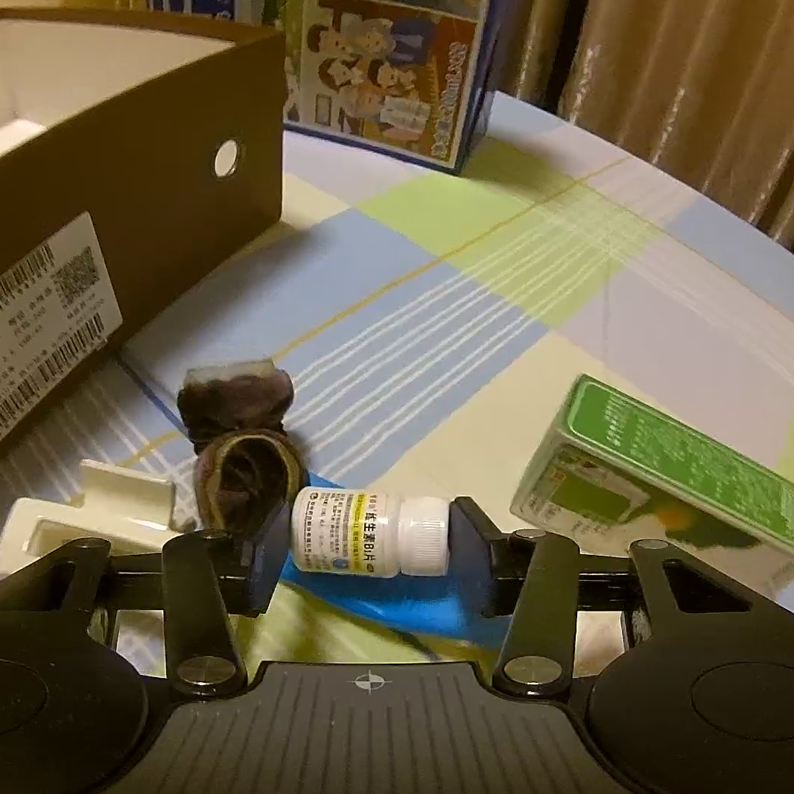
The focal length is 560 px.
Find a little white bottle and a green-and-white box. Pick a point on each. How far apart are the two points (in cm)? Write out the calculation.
Little white bottle: at (342, 531), depth ≈ 13.7 cm
Green-and-white box: at (616, 474), depth ≈ 17.0 cm
Gap across the image ≈ 8.8 cm
Depth gap = 17.0 - 13.7 = 3.3 cm
Total distance = √(gap across the image² + depth gap²) = √(8.8² + 3.3²) = 9.4 cm
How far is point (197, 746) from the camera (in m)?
0.04
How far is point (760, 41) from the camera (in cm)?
85.2
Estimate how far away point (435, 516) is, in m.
0.14
